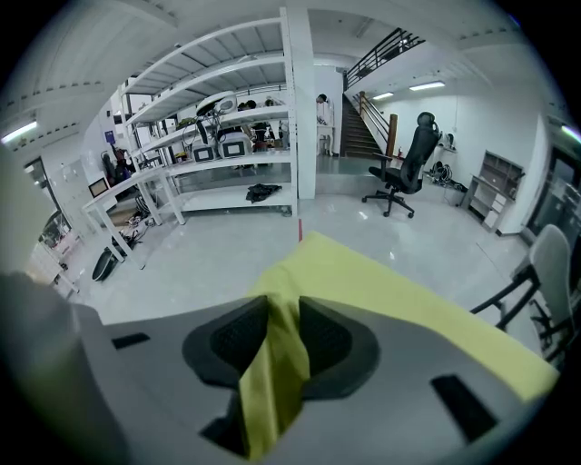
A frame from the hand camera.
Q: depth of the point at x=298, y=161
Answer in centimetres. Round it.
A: about 150 centimetres
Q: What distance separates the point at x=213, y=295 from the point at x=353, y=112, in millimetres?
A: about 6336 millimetres
